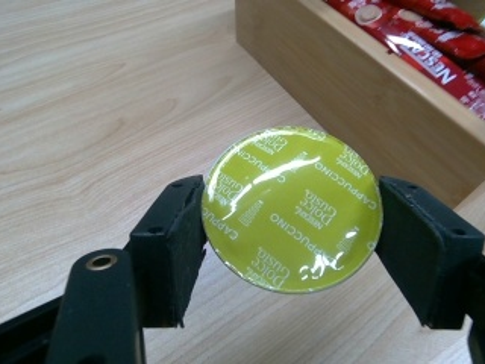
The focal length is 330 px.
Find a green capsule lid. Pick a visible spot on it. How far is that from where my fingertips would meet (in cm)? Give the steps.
Where the fingertips would meet: at (285, 204), depth ~ 11.4 cm
Green capsule lid: at (291, 208), depth ~ 8.3 cm
Ahead = object depth - fingertip depth = 8.3 - 11.4 = -3.1 cm
Right of the fingertips ~ -0.1 cm
Down from the fingertips ~ -0.1 cm
Total distance = sqrt(ahead**2 + right**2 + down**2) = sqrt((-3.1)**2 + (-0.1)**2 + (-0.1)**2) = 3.1 cm
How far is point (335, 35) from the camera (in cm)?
19.2
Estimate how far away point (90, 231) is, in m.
0.20
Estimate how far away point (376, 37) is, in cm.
18.6
